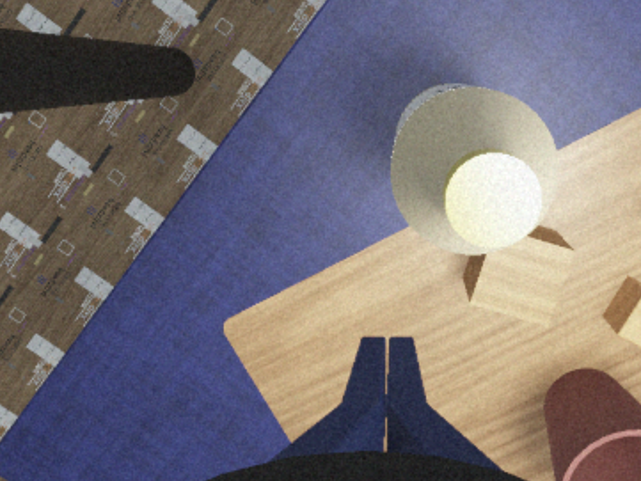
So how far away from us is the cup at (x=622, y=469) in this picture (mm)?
375 mm
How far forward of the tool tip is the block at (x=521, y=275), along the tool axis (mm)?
192 mm
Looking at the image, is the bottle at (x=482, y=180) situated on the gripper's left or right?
Right
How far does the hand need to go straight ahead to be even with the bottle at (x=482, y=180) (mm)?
58 mm
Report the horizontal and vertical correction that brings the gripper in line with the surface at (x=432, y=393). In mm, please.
Right 23 mm; down 135 mm
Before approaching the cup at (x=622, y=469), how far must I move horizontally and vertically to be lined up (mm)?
Right 135 mm; down 166 mm
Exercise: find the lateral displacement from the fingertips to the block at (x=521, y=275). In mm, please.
Right 68 mm
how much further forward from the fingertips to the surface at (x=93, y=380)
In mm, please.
239 mm
